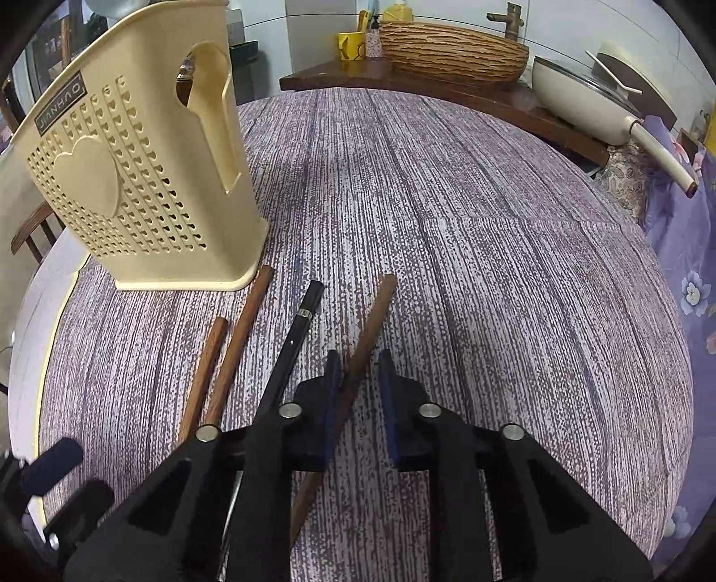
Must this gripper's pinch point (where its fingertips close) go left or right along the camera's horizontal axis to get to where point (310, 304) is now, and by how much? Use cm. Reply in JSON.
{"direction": "left", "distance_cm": 2.6}

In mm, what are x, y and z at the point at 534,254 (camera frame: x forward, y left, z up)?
(166, -125, 25)

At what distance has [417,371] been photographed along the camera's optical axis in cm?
12.5

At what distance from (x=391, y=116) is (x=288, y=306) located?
0.949 ft

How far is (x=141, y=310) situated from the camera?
0.145 meters

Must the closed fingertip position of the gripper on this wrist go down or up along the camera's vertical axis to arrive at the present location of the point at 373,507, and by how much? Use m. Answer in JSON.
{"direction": "down", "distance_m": 0.056}

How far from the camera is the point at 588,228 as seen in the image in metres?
0.186

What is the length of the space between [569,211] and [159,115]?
304 mm

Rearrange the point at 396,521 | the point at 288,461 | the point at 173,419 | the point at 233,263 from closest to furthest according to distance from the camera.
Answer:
the point at 288,461
the point at 396,521
the point at 173,419
the point at 233,263

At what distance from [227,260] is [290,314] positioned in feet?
0.152

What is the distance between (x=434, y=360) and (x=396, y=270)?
0.057 meters

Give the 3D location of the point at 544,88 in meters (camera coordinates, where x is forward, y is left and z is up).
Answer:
(0.352, -0.379, 0.411)

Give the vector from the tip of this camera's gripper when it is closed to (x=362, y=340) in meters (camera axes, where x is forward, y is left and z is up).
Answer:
(0.004, -0.001, 0.011)

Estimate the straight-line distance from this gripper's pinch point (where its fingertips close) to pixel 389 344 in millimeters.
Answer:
17

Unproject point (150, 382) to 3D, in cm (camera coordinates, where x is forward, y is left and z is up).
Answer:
(11.8, 12.0, -5.3)

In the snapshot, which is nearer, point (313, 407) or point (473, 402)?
point (313, 407)

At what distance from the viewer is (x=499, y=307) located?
0.144 m

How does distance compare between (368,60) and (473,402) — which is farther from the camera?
(368,60)

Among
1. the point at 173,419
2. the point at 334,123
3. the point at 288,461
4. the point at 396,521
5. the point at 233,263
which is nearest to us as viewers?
the point at 288,461

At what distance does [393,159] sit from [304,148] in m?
0.092

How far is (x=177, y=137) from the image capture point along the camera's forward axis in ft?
0.246

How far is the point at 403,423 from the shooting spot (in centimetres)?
7.5

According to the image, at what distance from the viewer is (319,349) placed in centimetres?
13.3

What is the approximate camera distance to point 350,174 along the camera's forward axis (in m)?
0.218

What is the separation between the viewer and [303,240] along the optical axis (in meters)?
0.174

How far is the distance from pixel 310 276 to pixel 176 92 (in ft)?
0.394

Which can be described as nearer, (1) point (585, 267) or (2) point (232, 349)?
(2) point (232, 349)
